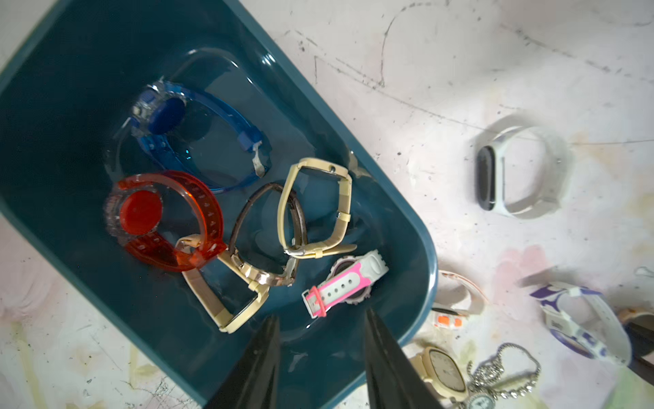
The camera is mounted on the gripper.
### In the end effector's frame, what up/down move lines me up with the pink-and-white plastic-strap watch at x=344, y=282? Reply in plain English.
In gripper coordinates, the vertical correction needed to align with the pink-and-white plastic-strap watch at x=344, y=282 is 0.026 metres down.

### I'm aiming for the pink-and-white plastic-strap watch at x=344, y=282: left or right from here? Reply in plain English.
To bring the tool in line with the pink-and-white plastic-strap watch at x=344, y=282, nudge it right.

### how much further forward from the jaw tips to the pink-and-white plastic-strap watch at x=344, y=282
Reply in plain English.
Projected onto the approach axis, the distance from the fingertips to the pink-and-white plastic-strap watch at x=344, y=282 comes to 0.050 metres.

